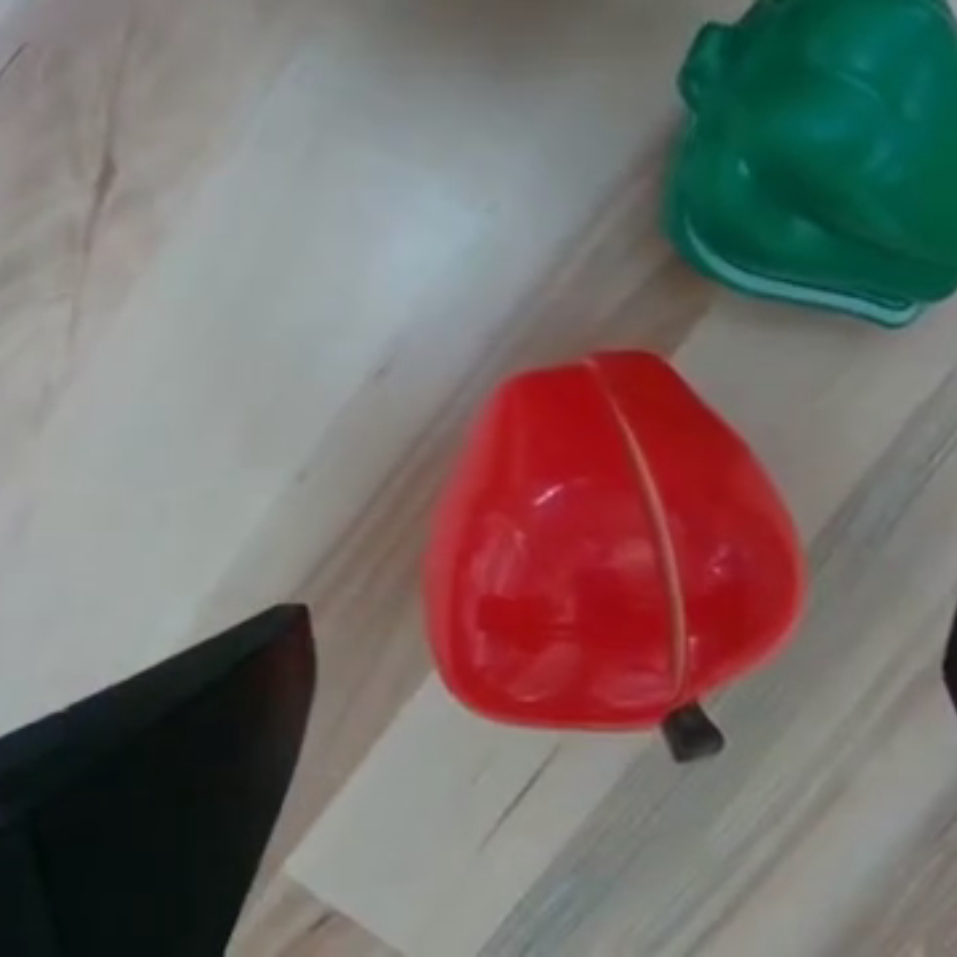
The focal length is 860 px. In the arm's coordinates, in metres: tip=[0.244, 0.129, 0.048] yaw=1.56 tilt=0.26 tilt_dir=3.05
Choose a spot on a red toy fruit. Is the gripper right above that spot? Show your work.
Red toy fruit: pixel (618, 559)
Spot straight below the gripper: (617, 620)
Error right in the image ≈ 0.000 m
Error up in the image ≈ 0.008 m
Image right, in the arm's axes = (cos(yaw), sin(yaw)) = (cos(1.56), sin(1.56)) = (0.011, 1.000)
Image up, in the arm's axes = (-sin(yaw), cos(yaw)) = (-1.000, 0.011)
Move = error right * image right + error up * image up = 0.000 * (0.011, 1.000) + 0.008 * (-1.000, 0.011) = (-0.008, 0.000) m
New position = tip + move = (0.244, 0.129) + (-0.008, 0.000) = (0.236, 0.129) m
Length of the move = sqrt((-0.008)^2 + 0.000^2) = 0.008 m
Lined up (within 0.02 m)? 0.008 < 0.02, so yes
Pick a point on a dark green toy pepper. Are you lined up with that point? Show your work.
Dark green toy pepper: pixel (846, 190)
Spot straight below the gripper: (617, 620)
Error right in the image ≈ 0.032 m
Error up in the image ≈ 0.059 m
Image right, in the arm's axes = (cos(yaw), sin(yaw)) = (cos(1.56), sin(1.56)) = (0.011, 1.000)
Image up, in the arm's axes = (-sin(yaw), cos(yaw)) = (-1.000, 0.011)
Move = error right * image right + error up * image up = 0.032 * (0.011, 1.000) + 0.059 * (-1.000, 0.011) = (-0.059, 0.033) m
New position = tip + move = (0.244, 0.129) + (-0.059, 0.033) = (0.185, 0.162) m
Length of the move = sqrt((-0.059)^2 + 0.033^2) = 0.068 m
Lined up (within 0.02 m)? 0.068 >= 0.02, so no
